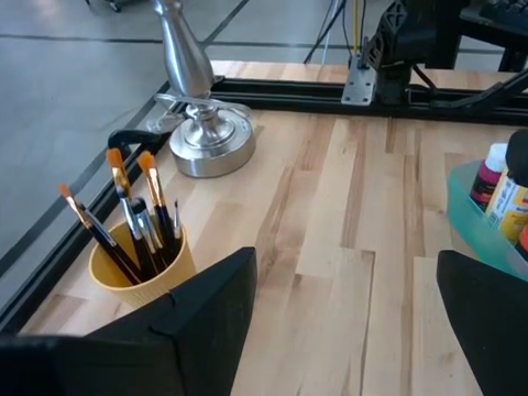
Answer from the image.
how much to move the arm left or right and up or down so it lines up with the yellow cup seen at (141,264)
A) 7.0 inches left, 4.6 inches up
B) 7.0 inches left, 4.6 inches down
C) 7.0 inches right, 4.6 inches up
D) 7.0 inches right, 4.6 inches down
Answer: B) 7.0 inches left, 4.6 inches down
gap between jaw tips and the bin seen at (477,238)?
A) 13.1 inches
B) 57.9 inches
C) 27.5 inches
D) 122.0 inches
Answer: A) 13.1 inches
The yellow cup seen at (141,264) is how far from the camera?
A) 9.0 inches
B) 13.3 inches
C) 19.6 inches
D) 6.1 inches
Answer: B) 13.3 inches
